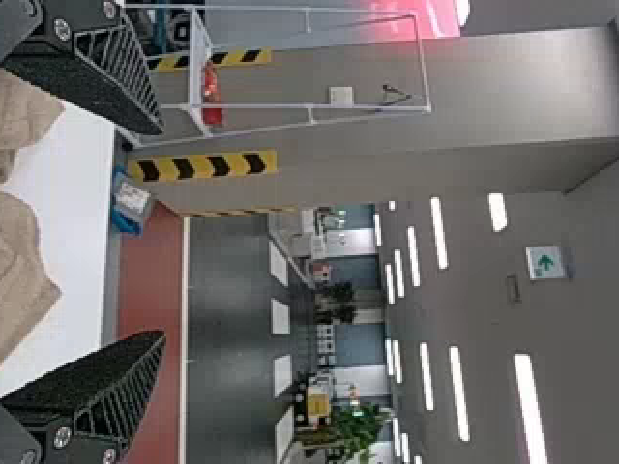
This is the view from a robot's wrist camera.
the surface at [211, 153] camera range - 2.21 meters
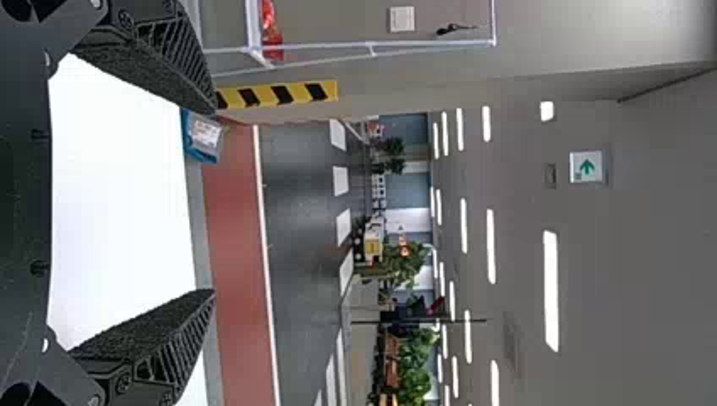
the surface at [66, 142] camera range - 0.32 meters
